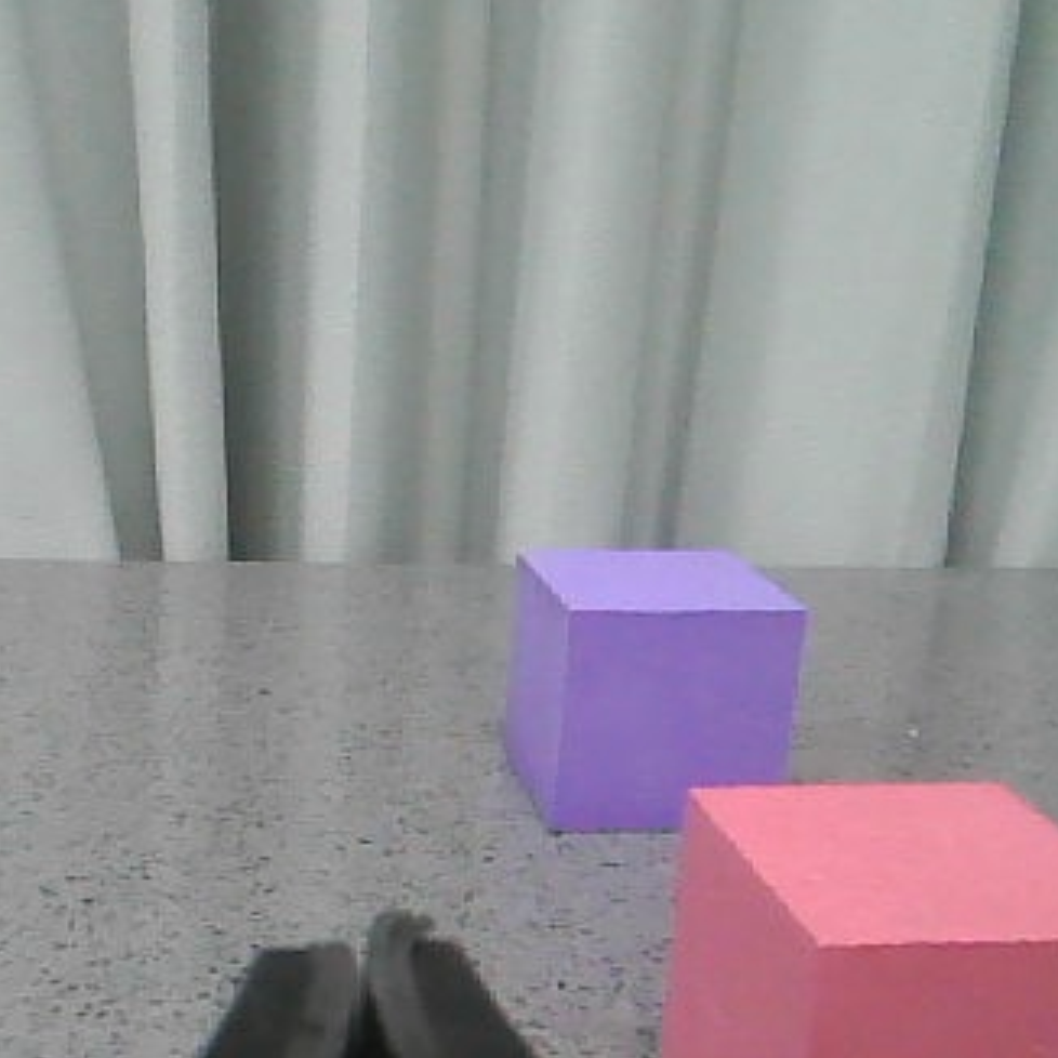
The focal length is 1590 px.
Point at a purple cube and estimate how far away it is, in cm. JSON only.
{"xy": [657, 653], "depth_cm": 39.2}
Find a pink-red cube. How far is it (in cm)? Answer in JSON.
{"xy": [923, 1027], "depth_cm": 23.6}
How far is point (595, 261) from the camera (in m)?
0.629
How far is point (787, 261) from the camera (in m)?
0.649
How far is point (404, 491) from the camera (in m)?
0.674
